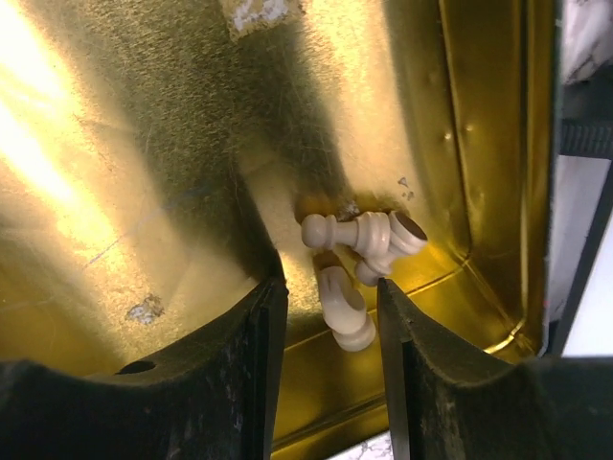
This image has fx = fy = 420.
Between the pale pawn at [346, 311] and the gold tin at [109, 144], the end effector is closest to the pale pawn.
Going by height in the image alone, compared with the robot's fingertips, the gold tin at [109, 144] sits higher.
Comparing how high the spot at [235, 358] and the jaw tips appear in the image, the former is lower.
